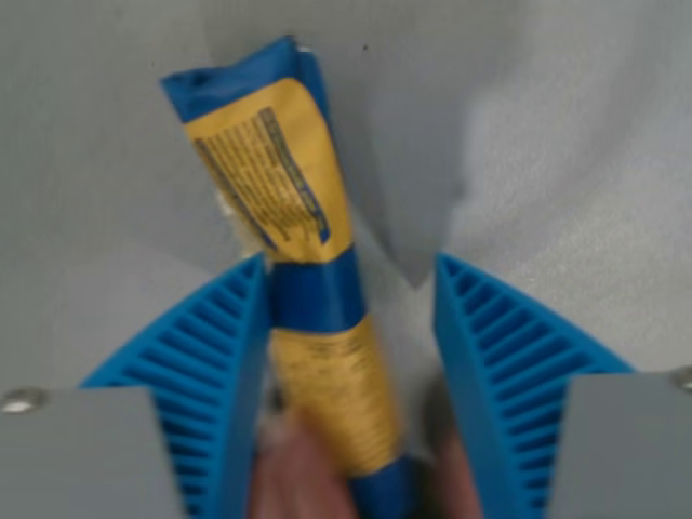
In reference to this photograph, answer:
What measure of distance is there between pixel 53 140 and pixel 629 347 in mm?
194

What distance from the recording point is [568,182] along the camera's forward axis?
0.656 feet

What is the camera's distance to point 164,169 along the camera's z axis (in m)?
0.20

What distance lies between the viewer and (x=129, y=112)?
191mm

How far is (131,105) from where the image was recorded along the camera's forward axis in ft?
0.62

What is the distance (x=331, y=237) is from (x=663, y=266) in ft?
0.39

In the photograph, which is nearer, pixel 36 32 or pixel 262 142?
pixel 262 142

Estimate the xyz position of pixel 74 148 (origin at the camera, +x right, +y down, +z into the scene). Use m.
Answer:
(-0.080, -0.037, 0.195)

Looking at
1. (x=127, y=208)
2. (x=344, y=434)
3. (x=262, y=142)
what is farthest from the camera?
(x=127, y=208)

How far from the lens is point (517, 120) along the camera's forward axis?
0.19 metres

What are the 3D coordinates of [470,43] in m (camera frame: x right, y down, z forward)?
(0.034, -0.064, 0.184)

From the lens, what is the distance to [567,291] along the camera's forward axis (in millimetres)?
215

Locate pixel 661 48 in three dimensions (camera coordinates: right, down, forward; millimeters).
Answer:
(88, -63, 185)

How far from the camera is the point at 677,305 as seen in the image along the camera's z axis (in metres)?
0.22

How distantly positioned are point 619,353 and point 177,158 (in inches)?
6.20

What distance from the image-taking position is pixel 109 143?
7.65 inches

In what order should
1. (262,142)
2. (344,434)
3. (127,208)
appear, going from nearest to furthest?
(262,142) < (344,434) < (127,208)

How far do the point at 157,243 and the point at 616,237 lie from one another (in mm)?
144

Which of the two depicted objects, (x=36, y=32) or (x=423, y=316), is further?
(x=423, y=316)

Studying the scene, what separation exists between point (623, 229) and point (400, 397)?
92 mm

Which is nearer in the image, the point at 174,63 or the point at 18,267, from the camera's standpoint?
the point at 174,63

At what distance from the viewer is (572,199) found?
202 millimetres

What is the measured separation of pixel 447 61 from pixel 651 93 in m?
0.06
